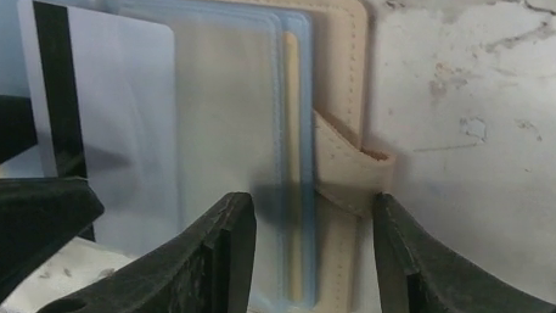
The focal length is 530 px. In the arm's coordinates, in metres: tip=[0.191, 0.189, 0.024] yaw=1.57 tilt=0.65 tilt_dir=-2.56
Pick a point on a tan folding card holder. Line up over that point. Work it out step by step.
Tan folding card holder: pixel (354, 171)
Spot straight below the gripper: (324, 192)
Error right in the image ≈ 0.009 m
Error up in the image ≈ 0.007 m
Image right, in the arm's axes = (cos(yaw), sin(yaw)) = (cos(1.57), sin(1.57)) = (0.001, 1.000)
Image up, in the arm's axes = (-sin(yaw), cos(yaw)) = (-1.000, 0.001)
Move = error right × image right + error up × image up = 0.009 × (0.001, 1.000) + 0.007 × (-1.000, 0.001) = (-0.007, 0.009) m
New position = tip + move = (0.191, 0.189) + (-0.007, 0.009) = (0.184, 0.198) m
Length of the move = √((-0.007)² + 0.009²) = 0.011 m
Lined up to begin with (within 0.02 m)? 0.011 < 0.02, so yes
